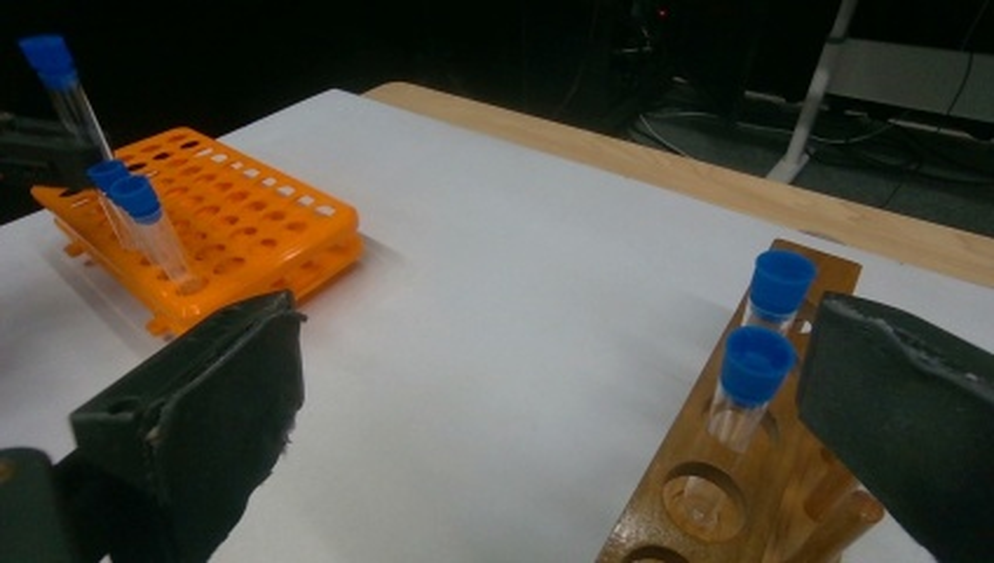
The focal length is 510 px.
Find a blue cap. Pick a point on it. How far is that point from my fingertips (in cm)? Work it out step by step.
Where the fingertips would meet: at (536, 310), depth ≈ 11.2 cm
Blue cap: at (760, 357), depth ≈ 13.3 cm
Ahead = object depth − fingertip depth = 13.3 − 11.2 = 2.1 cm
Right of the fingertips ≈ 6.0 cm
Down from the fingertips ≈ 1.4 cm
Distance = √(ahead² + right² + down²) = √(2.1² + 6.0² + 1.4²) = 6.5 cm
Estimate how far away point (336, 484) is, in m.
0.241
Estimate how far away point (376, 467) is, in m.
0.246
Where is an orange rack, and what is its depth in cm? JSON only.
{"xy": [268, 231], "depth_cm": 31.9}
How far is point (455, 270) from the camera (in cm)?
35.4
